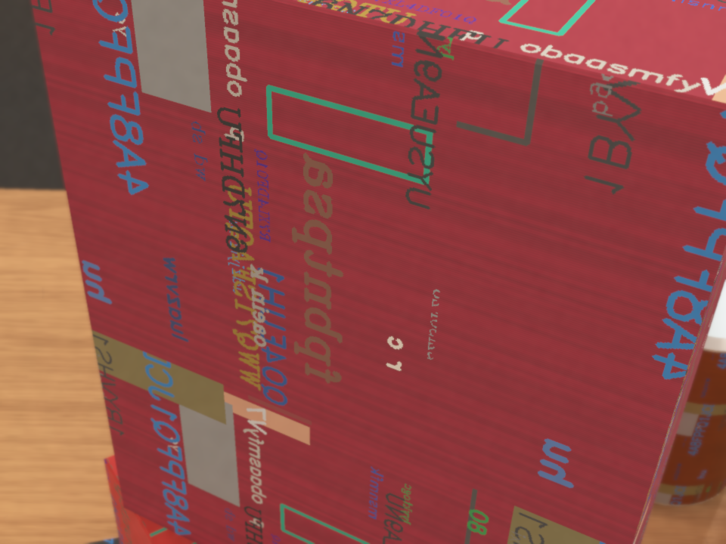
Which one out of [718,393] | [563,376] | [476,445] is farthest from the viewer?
[718,393]

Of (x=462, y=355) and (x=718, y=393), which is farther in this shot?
(x=718, y=393)

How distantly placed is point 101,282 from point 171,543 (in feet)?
0.358

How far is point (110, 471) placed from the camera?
37.0cm

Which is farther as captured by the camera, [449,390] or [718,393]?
[718,393]

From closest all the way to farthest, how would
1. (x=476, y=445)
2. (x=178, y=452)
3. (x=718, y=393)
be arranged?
(x=476, y=445)
(x=178, y=452)
(x=718, y=393)

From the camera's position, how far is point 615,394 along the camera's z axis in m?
0.217

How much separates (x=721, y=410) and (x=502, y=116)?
29.6 centimetres

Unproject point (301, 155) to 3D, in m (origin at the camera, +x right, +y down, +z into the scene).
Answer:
(-0.014, -0.027, 0.224)

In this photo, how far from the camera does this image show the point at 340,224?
0.753ft

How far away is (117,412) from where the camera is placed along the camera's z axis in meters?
0.322

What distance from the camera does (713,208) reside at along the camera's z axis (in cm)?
18.2

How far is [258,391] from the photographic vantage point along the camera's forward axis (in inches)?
10.99

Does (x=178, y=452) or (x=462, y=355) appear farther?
(x=178, y=452)

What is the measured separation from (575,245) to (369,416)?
8.6cm

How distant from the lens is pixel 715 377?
427 mm

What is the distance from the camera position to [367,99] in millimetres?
207

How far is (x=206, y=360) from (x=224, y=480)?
51mm

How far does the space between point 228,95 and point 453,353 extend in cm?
8.1

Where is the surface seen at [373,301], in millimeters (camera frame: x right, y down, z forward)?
(2, 7, 238)

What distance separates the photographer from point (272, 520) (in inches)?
12.28

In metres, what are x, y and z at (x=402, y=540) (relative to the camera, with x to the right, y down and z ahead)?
(0.012, 0.078, 0.284)
